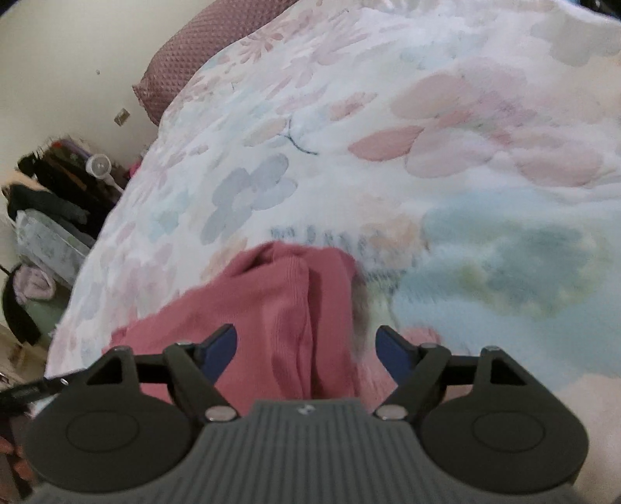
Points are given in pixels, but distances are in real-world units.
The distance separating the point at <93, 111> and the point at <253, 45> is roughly 187.2 cm.
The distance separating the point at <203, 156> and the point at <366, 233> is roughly 57.7 cm.
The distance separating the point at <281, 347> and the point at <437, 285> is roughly 10.8 cm.
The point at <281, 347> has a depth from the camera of 16.5 cm.
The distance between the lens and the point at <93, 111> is 193.3 cm.
